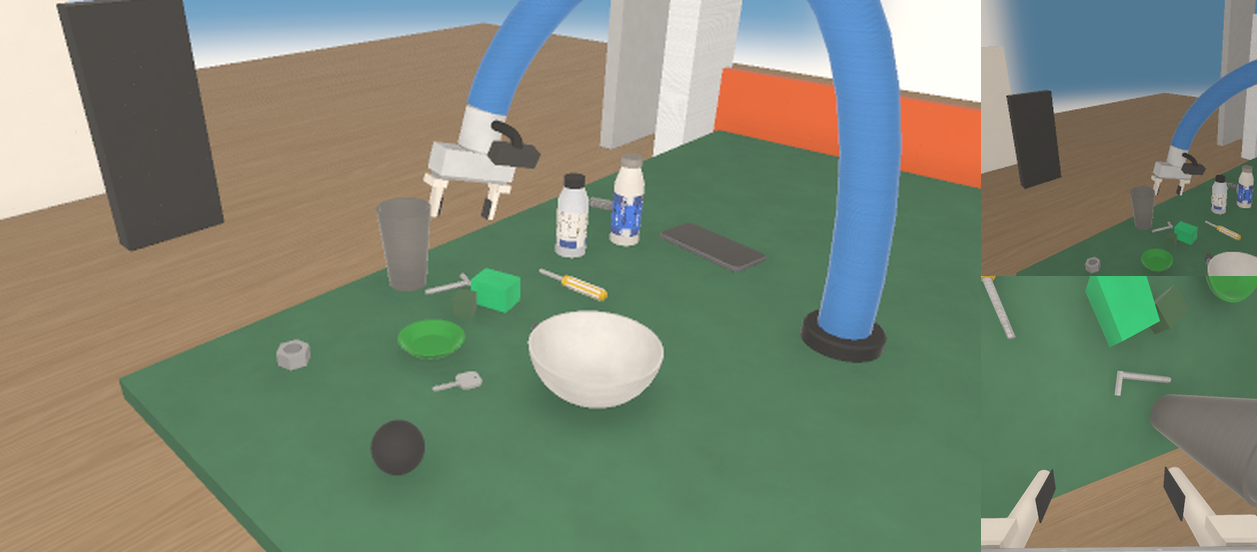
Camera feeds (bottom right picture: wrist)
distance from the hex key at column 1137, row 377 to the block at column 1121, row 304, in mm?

Looks like 69 millimetres.

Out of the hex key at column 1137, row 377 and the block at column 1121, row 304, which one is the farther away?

The hex key is the more distant one.

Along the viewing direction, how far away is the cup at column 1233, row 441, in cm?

It's about 9.9 centimetres away.

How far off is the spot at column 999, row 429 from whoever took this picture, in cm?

That's 13.5 centimetres.

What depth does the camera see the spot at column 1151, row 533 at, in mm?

Maybe 1254 millimetres.

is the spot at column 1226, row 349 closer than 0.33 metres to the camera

Yes.

